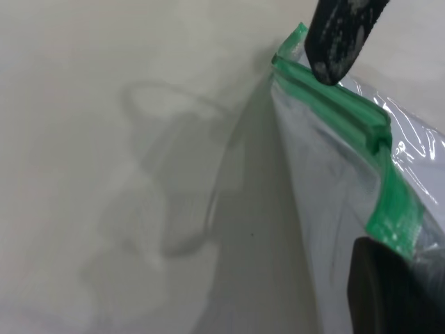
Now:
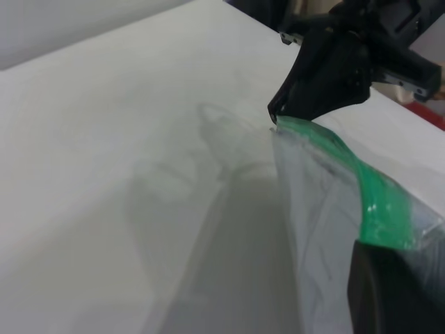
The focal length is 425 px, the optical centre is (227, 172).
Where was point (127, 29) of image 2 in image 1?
out of view
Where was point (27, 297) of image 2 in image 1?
out of view
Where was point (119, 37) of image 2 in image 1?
out of view
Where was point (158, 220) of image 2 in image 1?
[87, 150]
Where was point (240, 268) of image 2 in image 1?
[200, 196]
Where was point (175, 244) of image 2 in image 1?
[112, 179]
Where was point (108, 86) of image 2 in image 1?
out of view
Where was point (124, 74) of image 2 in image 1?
out of view
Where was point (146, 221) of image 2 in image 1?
[70, 154]
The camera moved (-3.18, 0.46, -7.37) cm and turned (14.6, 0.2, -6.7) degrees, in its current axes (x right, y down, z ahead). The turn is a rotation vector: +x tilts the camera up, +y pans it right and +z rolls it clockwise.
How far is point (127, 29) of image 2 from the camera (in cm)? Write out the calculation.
Match in image 1: out of view, so can't triangulate
Depth ≈ 51.8 cm
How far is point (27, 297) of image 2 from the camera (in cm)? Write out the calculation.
Match in image 1: out of view, so can't triangulate
Depth ≈ 23.5 cm
